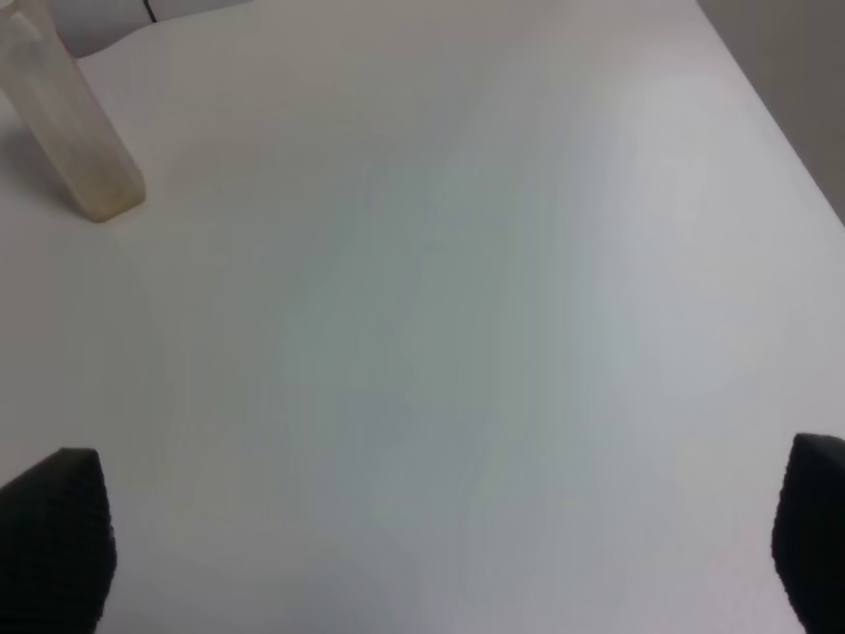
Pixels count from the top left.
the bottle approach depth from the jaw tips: 0.400m
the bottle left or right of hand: left
